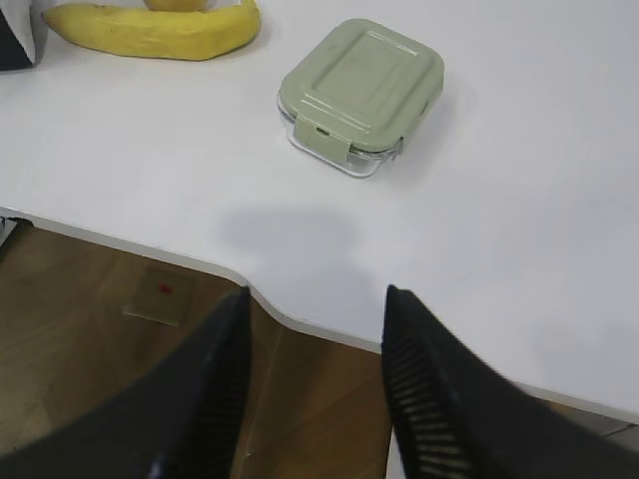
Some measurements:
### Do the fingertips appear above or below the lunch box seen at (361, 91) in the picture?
below

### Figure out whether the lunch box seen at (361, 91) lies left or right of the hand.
right

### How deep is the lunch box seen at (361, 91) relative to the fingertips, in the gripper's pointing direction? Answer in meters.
about 0.291 meters

